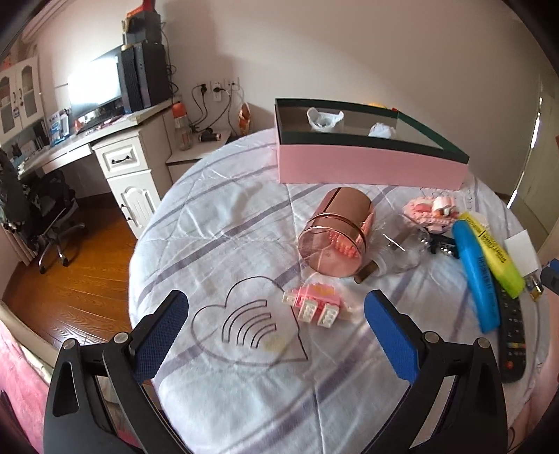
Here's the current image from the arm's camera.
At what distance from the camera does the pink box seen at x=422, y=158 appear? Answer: 8.2 inches, roughly.
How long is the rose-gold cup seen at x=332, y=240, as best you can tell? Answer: 2.6 inches.
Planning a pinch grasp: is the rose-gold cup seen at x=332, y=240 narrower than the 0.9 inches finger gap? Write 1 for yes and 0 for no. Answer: 0
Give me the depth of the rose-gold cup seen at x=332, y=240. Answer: 5.0 inches.
